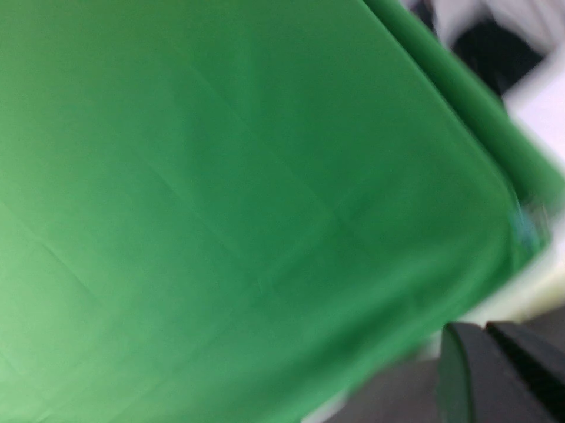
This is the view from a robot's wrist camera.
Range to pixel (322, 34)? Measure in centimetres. 65.0 cm
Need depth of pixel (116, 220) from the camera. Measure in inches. 27.0 in
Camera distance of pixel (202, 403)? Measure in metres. 0.747 m
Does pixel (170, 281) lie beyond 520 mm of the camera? Yep
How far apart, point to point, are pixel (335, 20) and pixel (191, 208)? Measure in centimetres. 29.2 cm
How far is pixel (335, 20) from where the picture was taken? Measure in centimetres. 64.6 cm
